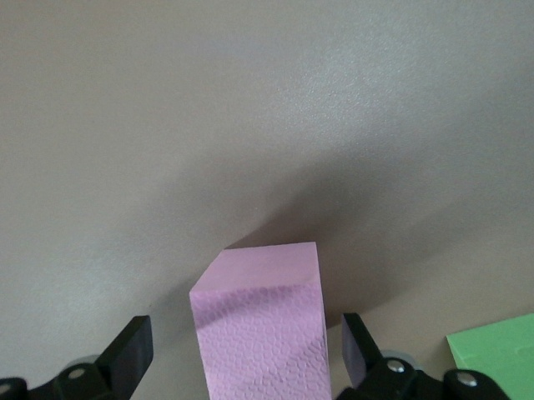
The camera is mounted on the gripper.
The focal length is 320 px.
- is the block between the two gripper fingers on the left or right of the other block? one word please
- left
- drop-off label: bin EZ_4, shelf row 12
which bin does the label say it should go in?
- bin EZ_4
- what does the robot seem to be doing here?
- it looks like it's lining up its gripper to pick up a block.
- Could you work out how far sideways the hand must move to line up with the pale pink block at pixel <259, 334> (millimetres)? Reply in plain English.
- I'd say 7 mm right.
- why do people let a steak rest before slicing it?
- resting helps the meat hold on to its juices so less runs out when you cut it.
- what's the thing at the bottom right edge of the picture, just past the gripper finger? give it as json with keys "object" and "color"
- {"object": "block", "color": "green"}
